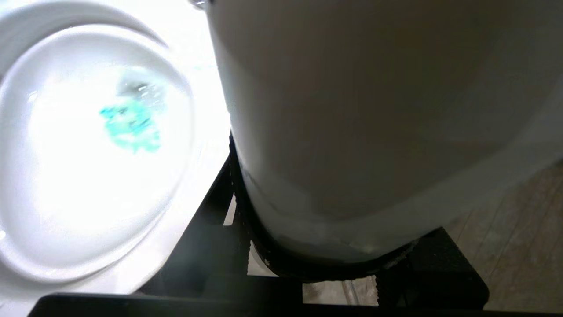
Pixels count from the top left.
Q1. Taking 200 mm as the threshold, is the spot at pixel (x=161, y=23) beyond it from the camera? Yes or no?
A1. Yes.

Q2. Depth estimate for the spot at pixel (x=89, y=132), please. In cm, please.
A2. 45.2 cm from the camera.

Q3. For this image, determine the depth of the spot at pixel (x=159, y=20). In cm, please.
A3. Roughly 32.5 cm from the viewpoint.

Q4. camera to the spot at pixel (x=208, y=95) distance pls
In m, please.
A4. Approximately 0.358 m.

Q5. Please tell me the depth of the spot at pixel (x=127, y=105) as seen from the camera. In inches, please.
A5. Approximately 17.7 in.

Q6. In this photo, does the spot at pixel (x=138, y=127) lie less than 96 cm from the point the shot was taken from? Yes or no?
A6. Yes.

